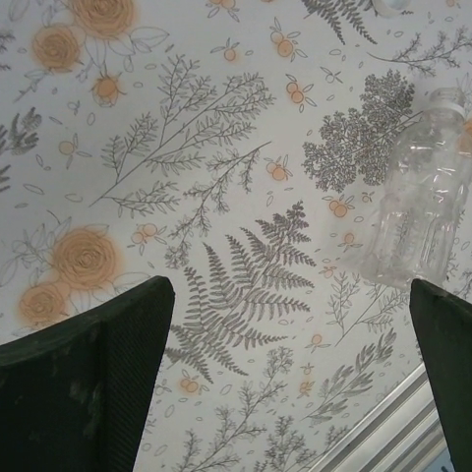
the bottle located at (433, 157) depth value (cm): 32
